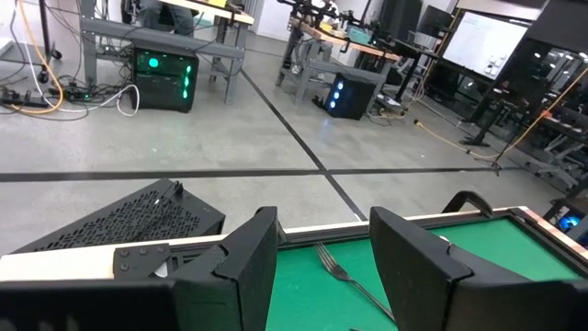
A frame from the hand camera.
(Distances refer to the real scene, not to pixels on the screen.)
Between the point at (111, 251) and the point at (411, 296), the distance is 387mm.
Of the two, the point at (139, 250) and the point at (493, 75), the one nearest the camera is the point at (139, 250).
The point at (28, 120) and the point at (558, 21) differ in depth, and the closer of them is the point at (28, 120).
The point at (558, 21) lies at a distance from the point at (28, 120) of about 5356mm.
Between the point at (111, 251) and the point at (411, 296), the one that lies farther from the camera is the point at (111, 251).
The point at (154, 256) is at a depth of 356mm.
